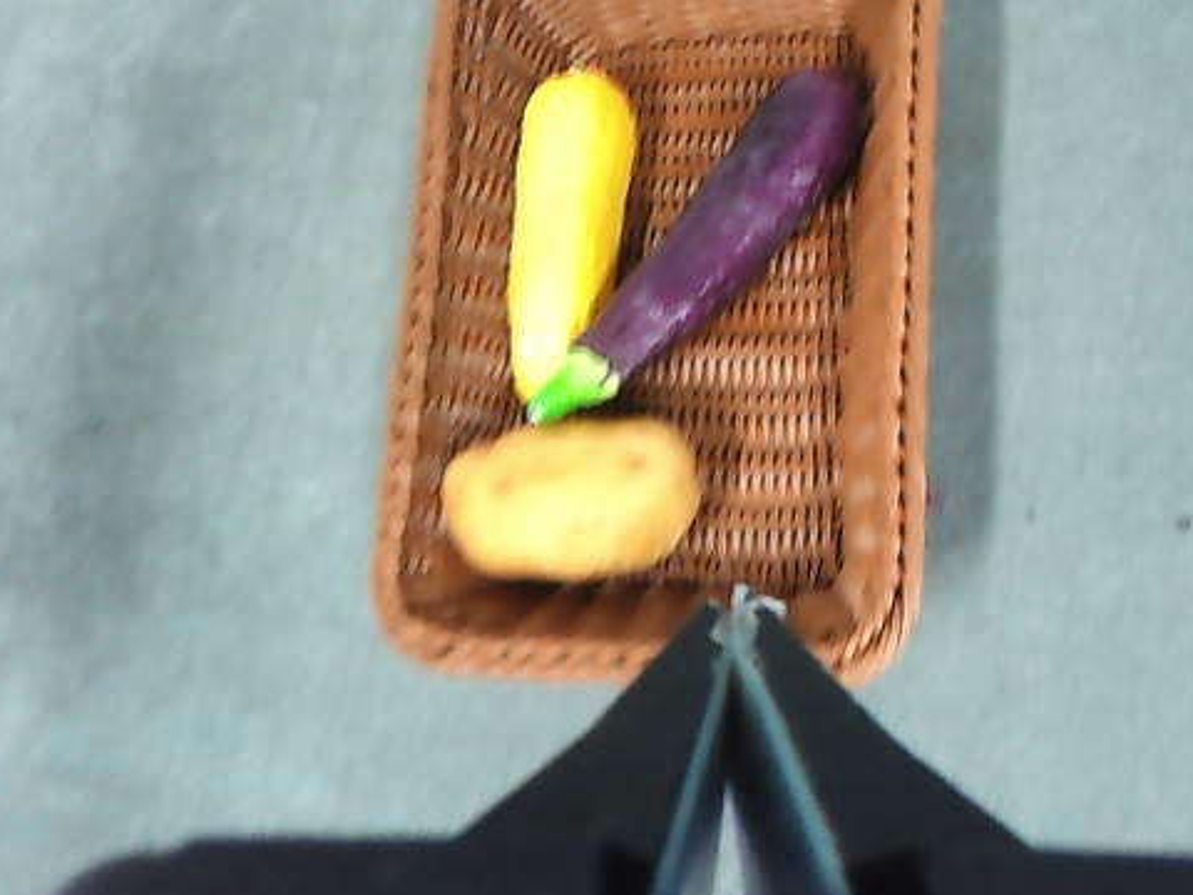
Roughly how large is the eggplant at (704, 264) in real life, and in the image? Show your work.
True size ≈ 15.4 cm
Opposite edges: (596, 403), (851, 78)
Apparent size = √((851 − 596)² + (403 − 78)²) = 413 px
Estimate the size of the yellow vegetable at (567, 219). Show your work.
True size ≈ 12.3 cm
Opposite edges: (546, 382), (587, 71)
Apparent size = √((587 − 546)² + (382 − 71)²) = 314 px
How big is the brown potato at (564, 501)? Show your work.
True size ≈ 9.1 cm
Opposite edges: (445, 518), (698, 483)
Apparent size = √((698 − 445)² + (518 − 483)²) = 255 px
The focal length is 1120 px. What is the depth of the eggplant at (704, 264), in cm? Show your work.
Distance from the camera = focal length × true size / apparent size = 1120 × 15.4 / 413 = 41.8 cm
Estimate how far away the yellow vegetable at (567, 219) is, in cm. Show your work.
Distance from the camera = focal length × true size / apparent size = 1120 × 12.3 / 314 = 43.9 cm
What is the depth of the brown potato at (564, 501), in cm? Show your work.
Distance from the camera = focal length × true size / apparent size = 1120 × 9.1 / 255 = 40.0 cm
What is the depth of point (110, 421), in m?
0.51
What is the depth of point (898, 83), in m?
0.41
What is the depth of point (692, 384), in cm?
44.4
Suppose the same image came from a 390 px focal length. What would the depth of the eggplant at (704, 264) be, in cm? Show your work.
Distance from the camera = focal length × true size / apparent size = 390 × 15.4 / 413 = 14.5 cm
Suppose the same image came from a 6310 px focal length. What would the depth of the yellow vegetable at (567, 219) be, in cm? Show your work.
Distance from the camera = focal length × true size / apparent size = 6310 × 12.3 / 314 = 247.2 cm
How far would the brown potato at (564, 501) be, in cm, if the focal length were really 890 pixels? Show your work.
Distance from the camera = focal length × true size / apparent size = 890 × 9.1 / 255 = 31.8 cm
